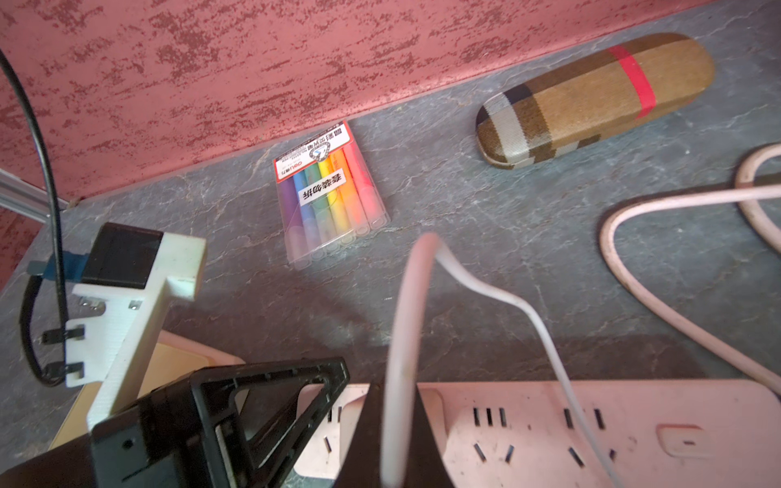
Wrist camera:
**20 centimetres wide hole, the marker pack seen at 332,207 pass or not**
Yes.

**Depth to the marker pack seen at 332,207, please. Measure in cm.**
25.6 centimetres.

